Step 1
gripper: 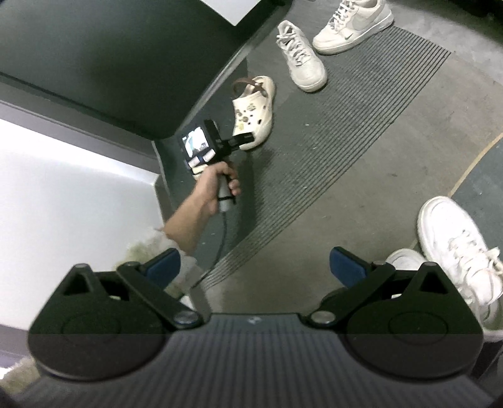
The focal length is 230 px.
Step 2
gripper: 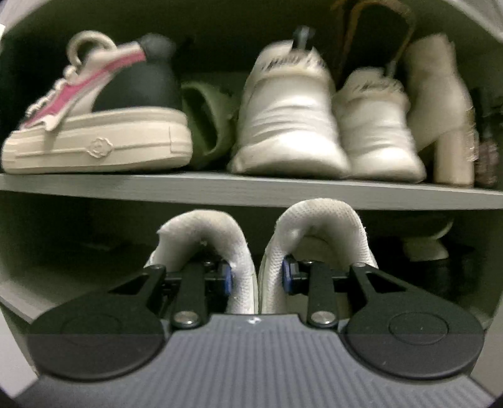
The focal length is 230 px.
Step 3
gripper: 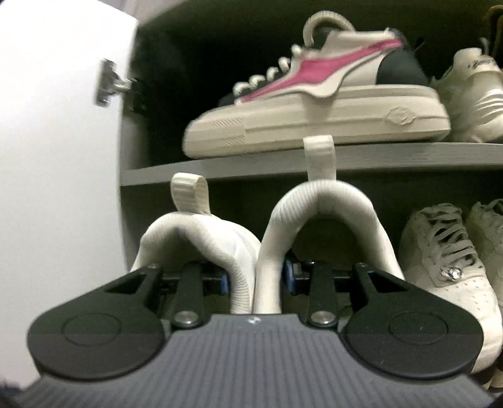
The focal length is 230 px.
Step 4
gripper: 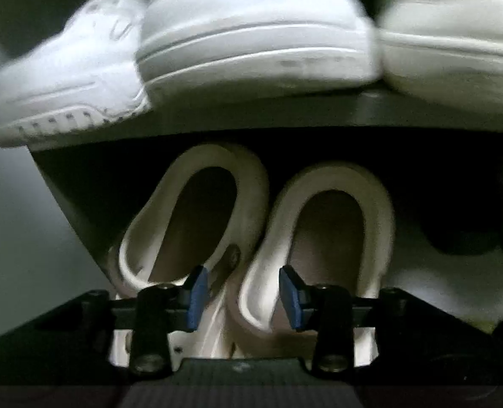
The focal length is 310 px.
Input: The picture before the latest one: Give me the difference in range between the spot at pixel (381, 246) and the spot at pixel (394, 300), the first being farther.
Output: Something like 33 mm.
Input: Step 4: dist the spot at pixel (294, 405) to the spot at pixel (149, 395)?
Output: 27 mm or so.
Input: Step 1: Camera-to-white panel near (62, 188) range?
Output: 582 mm, roughly.
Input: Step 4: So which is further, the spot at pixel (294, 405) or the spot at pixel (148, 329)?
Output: I'd go with the spot at pixel (148, 329).
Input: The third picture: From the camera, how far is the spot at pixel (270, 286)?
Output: It's about 95 mm away.
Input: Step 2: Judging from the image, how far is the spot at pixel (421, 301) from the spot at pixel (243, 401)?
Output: ~59 mm
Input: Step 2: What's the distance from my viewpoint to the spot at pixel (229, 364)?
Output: I'd say 44 mm.
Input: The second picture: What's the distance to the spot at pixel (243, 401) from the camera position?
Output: I'd say 35 mm.
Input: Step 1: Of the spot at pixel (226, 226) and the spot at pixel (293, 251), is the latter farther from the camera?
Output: no
